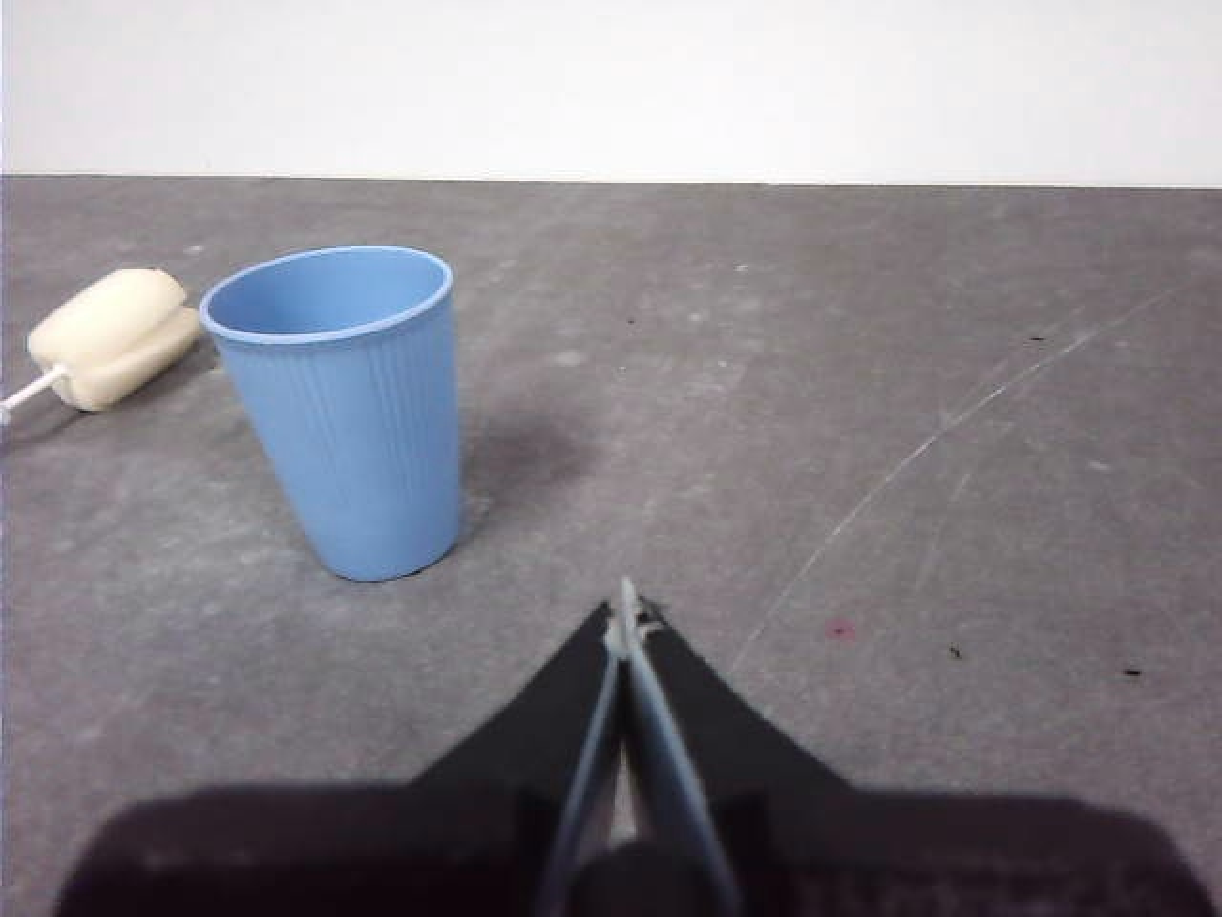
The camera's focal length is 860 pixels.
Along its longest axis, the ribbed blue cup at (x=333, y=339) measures 4.7in.
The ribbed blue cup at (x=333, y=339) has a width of 2.6in.
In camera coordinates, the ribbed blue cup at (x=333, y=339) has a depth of 9.7in.
